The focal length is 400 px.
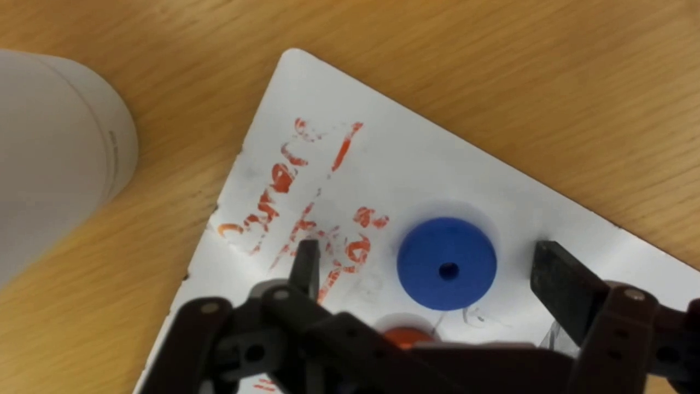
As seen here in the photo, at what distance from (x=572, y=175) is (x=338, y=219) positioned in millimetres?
93

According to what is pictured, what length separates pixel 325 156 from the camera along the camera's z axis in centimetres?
15.2

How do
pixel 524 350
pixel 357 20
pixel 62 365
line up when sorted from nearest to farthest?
pixel 524 350, pixel 357 20, pixel 62 365

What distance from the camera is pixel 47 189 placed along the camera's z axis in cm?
10.7

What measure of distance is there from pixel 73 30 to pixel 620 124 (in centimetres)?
20.6

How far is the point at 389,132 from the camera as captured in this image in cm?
14.8

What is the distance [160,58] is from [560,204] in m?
0.16

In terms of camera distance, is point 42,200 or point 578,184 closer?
point 42,200

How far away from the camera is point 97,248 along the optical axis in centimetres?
17.8

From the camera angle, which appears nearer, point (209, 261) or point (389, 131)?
point (389, 131)

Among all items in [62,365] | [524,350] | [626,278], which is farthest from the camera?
[62,365]

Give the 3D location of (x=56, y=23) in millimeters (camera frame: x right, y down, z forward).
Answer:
(-108, -65, 147)

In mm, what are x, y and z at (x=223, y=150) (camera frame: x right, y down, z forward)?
(-51, -20, 160)

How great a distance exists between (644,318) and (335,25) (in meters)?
0.13

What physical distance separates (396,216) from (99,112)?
0.11 meters

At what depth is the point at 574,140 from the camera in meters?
0.15

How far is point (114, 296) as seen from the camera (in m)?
0.19

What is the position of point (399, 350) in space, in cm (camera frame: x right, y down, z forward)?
(1.0, 3.3, 8.6)

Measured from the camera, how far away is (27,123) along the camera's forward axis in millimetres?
103

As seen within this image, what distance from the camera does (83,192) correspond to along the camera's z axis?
128mm

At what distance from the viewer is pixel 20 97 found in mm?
105

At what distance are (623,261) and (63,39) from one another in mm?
233
